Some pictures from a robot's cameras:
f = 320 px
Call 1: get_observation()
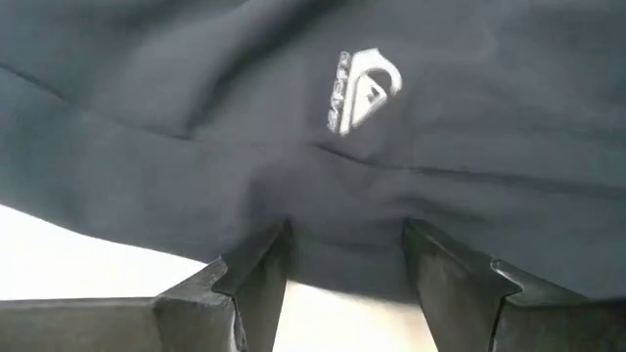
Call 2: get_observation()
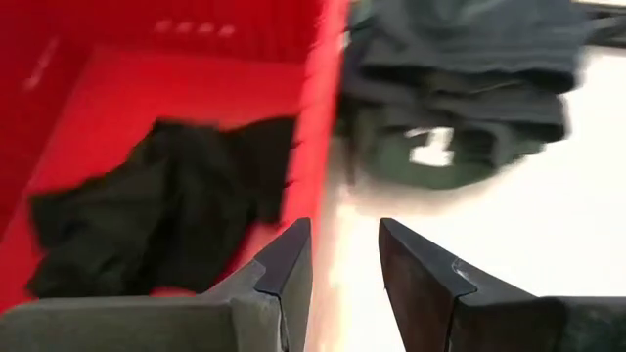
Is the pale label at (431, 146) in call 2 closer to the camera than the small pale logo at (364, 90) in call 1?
No
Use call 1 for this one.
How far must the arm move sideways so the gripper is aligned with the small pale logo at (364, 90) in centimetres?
Right 0.9 cm
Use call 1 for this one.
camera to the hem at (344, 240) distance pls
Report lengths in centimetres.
About 11.5 cm
